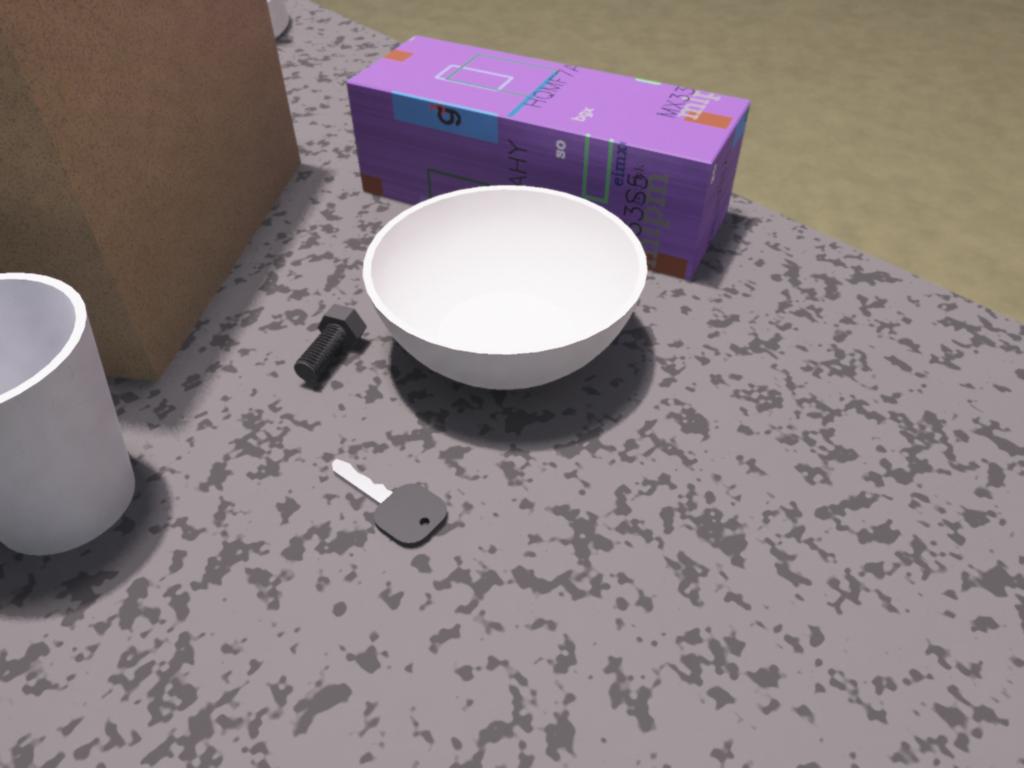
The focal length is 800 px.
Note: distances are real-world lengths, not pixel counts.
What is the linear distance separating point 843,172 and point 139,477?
1.82 meters

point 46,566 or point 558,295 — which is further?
point 558,295

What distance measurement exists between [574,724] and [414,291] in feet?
0.69

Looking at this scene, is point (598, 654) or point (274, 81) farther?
point (274, 81)

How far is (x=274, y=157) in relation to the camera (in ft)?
1.52

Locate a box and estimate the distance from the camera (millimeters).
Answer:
[551,140], 397 millimeters

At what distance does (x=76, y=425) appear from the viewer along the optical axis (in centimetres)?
26.7

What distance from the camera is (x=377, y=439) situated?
0.34m

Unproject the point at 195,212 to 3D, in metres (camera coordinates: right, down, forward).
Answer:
(-0.152, -0.082, 0.382)

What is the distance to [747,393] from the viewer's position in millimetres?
355

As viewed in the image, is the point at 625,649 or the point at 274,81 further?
the point at 274,81

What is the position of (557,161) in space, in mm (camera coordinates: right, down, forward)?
(23, -113, 404)

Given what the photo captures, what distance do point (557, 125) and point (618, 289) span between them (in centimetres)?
9.3

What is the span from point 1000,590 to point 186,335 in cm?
36.0

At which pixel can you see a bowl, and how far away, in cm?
[505,283], 40.1 cm

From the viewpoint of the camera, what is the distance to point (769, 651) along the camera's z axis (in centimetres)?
26.8

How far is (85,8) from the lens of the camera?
11.47 inches

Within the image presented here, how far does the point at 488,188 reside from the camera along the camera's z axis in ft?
1.27

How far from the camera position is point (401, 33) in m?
2.42
